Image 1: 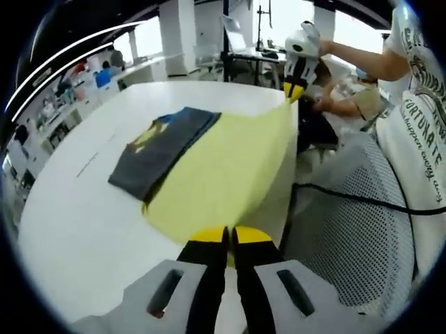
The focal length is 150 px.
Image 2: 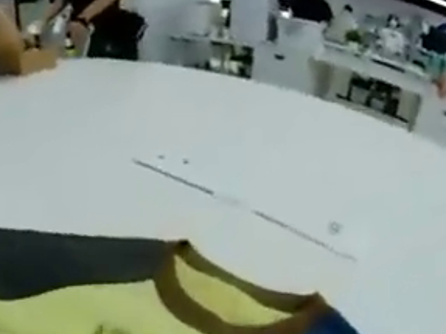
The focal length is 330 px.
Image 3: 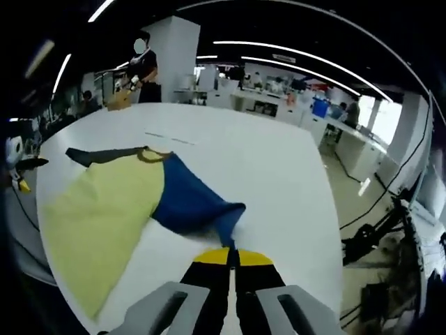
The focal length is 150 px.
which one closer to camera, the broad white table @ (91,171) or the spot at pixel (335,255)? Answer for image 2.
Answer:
the spot at pixel (335,255)
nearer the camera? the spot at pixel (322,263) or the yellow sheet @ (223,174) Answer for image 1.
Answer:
the spot at pixel (322,263)
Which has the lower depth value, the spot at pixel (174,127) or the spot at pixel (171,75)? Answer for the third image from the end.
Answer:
the spot at pixel (174,127)
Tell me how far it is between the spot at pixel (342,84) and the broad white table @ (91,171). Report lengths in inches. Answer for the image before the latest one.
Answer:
175.3 inches
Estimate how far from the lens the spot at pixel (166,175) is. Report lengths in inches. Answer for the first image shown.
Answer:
11.3 inches
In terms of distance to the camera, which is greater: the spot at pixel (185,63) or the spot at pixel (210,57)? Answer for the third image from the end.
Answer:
the spot at pixel (185,63)
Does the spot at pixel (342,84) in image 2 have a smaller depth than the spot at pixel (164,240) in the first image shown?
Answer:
no
